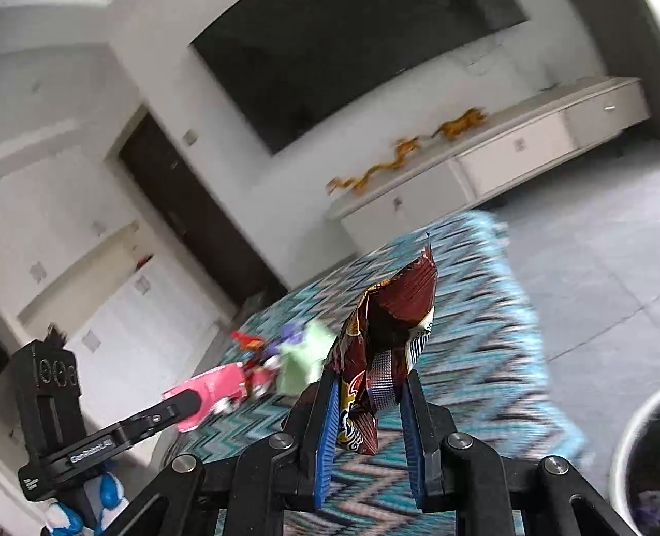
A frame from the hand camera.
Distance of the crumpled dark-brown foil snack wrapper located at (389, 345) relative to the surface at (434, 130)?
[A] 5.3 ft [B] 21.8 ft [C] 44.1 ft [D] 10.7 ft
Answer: [A] 5.3 ft
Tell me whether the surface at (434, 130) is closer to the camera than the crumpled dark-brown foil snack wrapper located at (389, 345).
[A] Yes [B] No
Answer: [B] No
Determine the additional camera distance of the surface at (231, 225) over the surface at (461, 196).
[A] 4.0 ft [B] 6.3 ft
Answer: [A] 4.0 ft
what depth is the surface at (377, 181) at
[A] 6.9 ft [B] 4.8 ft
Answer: [B] 4.8 ft
